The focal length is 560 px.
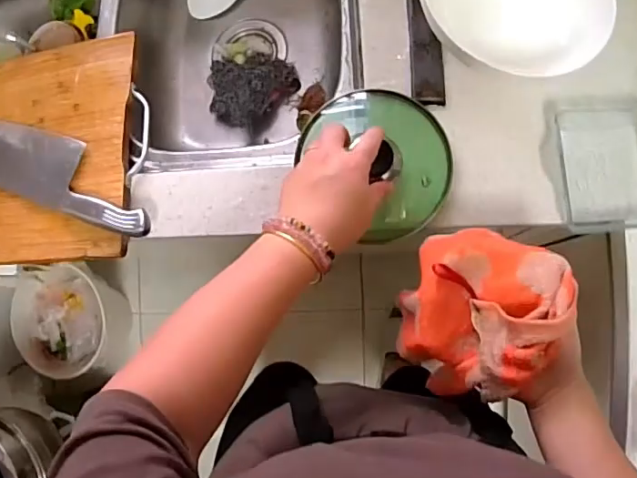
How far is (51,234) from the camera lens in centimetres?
59.5

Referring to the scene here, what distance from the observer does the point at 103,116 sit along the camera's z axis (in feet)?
2.04

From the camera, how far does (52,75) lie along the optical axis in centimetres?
64.1

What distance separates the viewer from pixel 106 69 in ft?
2.09

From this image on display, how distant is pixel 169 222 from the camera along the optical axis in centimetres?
60.7

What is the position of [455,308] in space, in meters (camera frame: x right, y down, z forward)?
(0.120, 0.061, 0.479)

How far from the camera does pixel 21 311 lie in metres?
1.20

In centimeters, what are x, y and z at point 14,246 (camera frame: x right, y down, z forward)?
(-36.0, 1.0, 59.6)

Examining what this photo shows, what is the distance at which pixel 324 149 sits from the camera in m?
0.49

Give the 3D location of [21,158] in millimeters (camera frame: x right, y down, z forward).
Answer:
(-364, -98, 614)

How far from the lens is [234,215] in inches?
23.55

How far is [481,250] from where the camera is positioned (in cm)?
47.6
